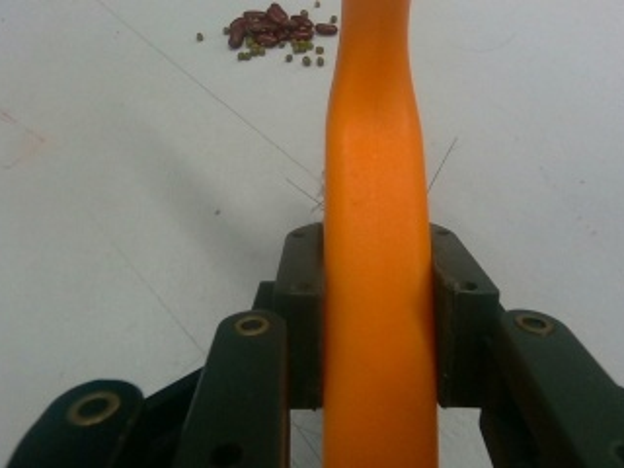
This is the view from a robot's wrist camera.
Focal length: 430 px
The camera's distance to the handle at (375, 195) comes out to 9 centimetres.
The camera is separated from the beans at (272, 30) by 27 centimetres.
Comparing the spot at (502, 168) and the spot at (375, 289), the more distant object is the spot at (502, 168).
